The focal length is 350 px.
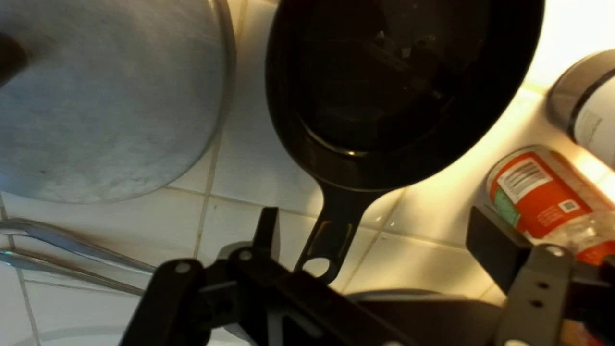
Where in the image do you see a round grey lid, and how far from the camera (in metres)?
(110, 110), 0.145 metres

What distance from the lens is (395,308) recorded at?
0.304 feet

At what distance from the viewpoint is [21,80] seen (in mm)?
135

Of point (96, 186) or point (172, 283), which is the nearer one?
point (172, 283)

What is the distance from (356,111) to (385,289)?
160 millimetres

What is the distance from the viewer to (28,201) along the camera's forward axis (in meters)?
0.204

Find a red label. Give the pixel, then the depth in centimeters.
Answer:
(543, 191), 17.5 centimeters

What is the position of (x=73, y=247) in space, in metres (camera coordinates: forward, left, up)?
(0.224, 0.150, -0.045)

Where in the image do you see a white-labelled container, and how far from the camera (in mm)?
[597, 113], 154 mm

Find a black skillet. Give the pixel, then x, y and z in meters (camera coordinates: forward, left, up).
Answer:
(384, 163), at (0.172, -0.036, 0.006)

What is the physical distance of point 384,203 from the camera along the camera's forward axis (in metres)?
0.218

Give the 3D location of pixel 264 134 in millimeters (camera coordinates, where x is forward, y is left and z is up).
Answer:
(184, 24, 22)

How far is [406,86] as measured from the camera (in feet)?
0.537

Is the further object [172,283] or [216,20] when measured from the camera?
[216,20]

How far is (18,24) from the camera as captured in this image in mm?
123

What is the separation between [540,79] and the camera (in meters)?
0.173

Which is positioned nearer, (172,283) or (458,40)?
(172,283)

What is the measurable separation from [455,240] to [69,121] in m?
0.231

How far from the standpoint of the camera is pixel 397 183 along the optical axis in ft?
0.527

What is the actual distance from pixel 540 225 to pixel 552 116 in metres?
0.058

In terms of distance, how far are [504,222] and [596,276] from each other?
0.033m
